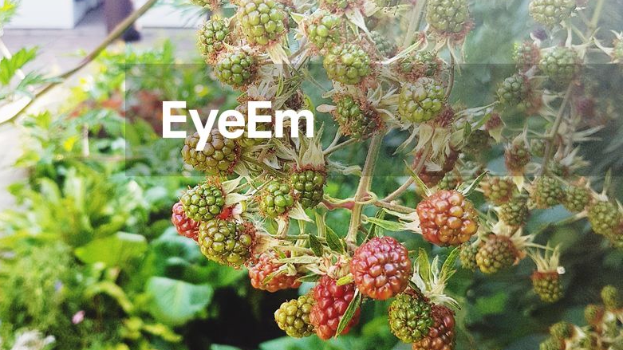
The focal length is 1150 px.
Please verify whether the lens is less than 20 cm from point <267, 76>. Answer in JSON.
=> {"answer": false}
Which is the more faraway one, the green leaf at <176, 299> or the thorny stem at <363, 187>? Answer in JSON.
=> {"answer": "green leaf"}
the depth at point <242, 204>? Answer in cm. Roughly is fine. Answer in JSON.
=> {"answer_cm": 37}
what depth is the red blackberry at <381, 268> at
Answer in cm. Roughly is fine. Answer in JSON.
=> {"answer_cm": 35}
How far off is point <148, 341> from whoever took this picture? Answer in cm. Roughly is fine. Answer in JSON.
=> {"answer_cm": 157}
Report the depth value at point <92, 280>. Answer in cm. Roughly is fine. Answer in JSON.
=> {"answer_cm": 157}
